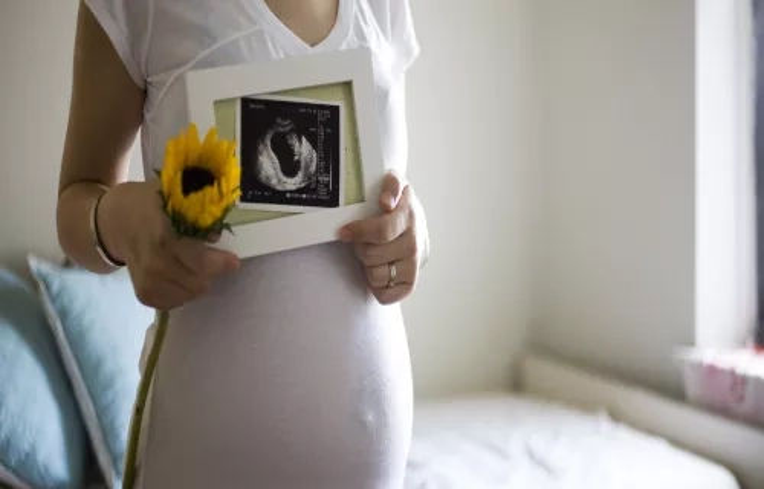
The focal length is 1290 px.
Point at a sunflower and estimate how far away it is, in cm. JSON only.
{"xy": [199, 182], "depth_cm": 102.4}
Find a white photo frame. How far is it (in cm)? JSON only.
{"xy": [274, 86], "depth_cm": 114.3}
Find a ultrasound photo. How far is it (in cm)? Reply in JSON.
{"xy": [291, 153], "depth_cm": 115.1}
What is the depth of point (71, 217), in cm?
118.4
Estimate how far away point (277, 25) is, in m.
1.183
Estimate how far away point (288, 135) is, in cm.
115.1
